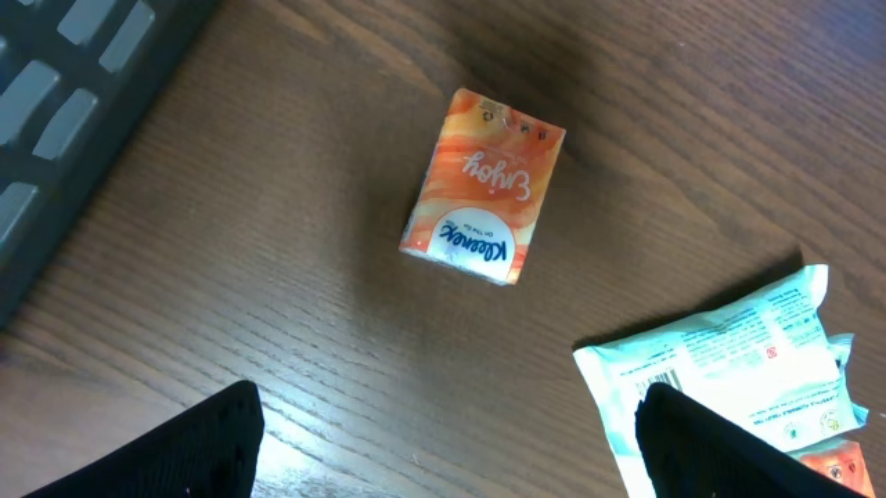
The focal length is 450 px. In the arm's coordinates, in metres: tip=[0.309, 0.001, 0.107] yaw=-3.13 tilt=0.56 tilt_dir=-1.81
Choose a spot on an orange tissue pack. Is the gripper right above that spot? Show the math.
Orange tissue pack: pixel (475, 213)
Where the gripper would land: (403, 342)
Error right in the image: about 0.028 m
Error up in the image: about 0.057 m
Image right, in the arm's axes = (cos(yaw), sin(yaw)) = (cos(-3.13), sin(-3.13)) = (-1.000, -0.012)
Image up, in the arm's axes = (-sin(yaw), cos(yaw)) = (0.012, -1.000)
Move = error right * image right + error up * image up = 0.028 * (-1.000, -0.012) + 0.057 * (0.012, -1.000) = (-0.027, -0.057) m
New position = tip + move = (0.309, 0.001) + (-0.027, -0.057) = (0.282, -0.056) m
Length of the move = sqrt((-0.027)^2 + (-0.057)^2) = 0.063 m
Lined up (within 0.02 m)? 0.063 >= 0.02, so no
